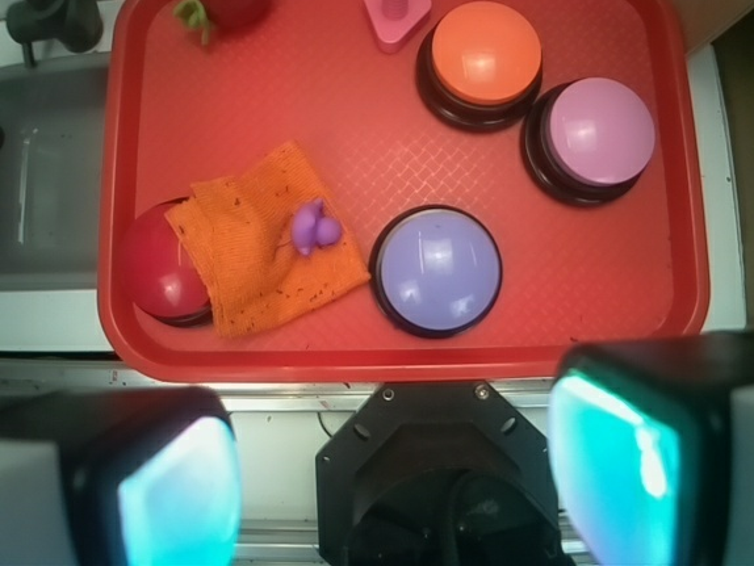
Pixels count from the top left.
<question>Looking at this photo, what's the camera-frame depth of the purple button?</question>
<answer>10.0 inches</answer>
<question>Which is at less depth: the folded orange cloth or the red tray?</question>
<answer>the folded orange cloth</answer>
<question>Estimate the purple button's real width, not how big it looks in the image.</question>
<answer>3.2 inches</answer>
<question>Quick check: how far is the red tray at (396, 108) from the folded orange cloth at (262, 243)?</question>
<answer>5.2 inches</answer>
